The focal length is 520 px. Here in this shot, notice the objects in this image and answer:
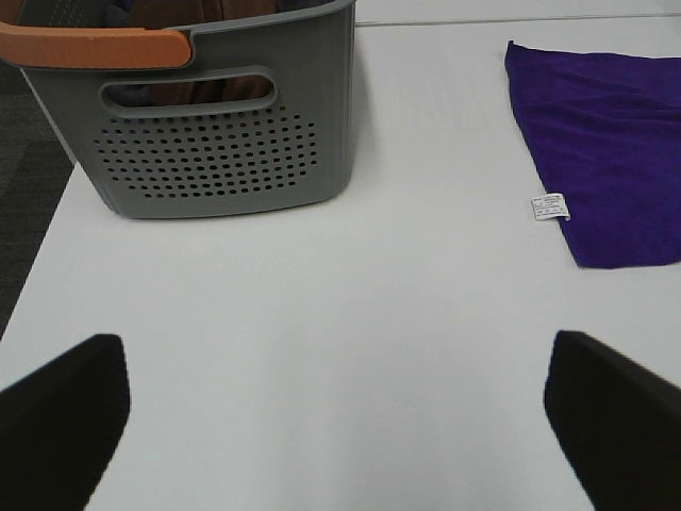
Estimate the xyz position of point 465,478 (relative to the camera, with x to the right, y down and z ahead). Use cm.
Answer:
(8.0, 15.6, 33.5)

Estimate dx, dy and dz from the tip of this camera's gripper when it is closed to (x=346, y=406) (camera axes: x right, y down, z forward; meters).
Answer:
(0.005, 0.089, 0.246)

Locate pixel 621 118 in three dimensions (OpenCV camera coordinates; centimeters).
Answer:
(29.1, -11.7, 54.6)

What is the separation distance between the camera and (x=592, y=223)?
468mm

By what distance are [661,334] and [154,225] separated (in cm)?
42.5

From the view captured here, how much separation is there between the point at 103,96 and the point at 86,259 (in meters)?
0.159

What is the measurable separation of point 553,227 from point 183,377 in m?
0.333

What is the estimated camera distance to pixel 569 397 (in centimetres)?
11.2

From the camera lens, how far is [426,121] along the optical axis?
22.27 inches

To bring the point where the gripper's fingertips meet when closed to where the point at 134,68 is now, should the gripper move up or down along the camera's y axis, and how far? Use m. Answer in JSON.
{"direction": "up", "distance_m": 0.137}

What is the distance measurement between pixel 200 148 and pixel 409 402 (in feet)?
0.807

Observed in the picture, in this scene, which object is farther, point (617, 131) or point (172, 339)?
point (617, 131)

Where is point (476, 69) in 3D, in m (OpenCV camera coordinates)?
(0.163, -0.192, 0.625)

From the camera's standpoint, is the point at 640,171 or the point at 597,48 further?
the point at 597,48

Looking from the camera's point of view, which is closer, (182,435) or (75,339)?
(182,435)

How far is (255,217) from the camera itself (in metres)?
0.482

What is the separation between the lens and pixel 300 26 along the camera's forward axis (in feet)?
1.126

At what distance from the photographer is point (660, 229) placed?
46.3 centimetres

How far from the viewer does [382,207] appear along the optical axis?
487 mm

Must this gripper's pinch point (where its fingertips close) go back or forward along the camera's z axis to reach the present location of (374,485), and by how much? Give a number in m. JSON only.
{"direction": "forward", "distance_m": 0.213}

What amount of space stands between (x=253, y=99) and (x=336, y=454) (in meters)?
0.252

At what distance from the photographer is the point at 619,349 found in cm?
39.0

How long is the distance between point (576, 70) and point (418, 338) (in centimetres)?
40.0

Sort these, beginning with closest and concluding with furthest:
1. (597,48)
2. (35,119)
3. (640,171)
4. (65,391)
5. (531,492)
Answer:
(65,391) < (531,492) < (640,171) < (597,48) < (35,119)

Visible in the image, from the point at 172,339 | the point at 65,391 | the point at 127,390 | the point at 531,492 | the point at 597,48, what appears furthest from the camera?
the point at 597,48

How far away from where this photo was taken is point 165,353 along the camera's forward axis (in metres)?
0.396

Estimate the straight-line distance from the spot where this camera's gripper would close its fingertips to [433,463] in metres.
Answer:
0.257
